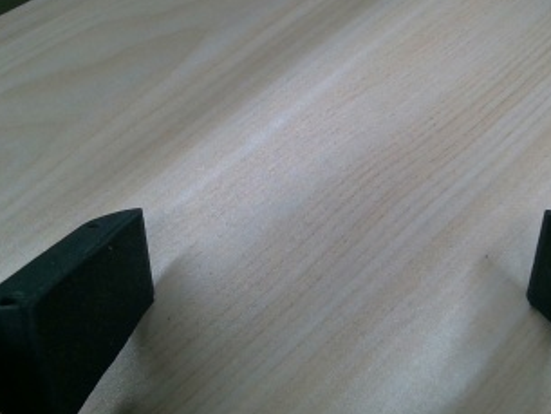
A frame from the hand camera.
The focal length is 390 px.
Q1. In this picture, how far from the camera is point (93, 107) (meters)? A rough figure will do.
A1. 0.21 m

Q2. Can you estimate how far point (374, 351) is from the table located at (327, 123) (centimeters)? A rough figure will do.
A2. 11 cm

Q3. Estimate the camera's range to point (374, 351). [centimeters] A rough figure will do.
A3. 14 cm

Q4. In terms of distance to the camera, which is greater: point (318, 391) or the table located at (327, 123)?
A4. the table located at (327, 123)

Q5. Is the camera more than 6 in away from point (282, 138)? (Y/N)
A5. Y

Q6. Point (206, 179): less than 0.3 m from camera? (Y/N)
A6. Y

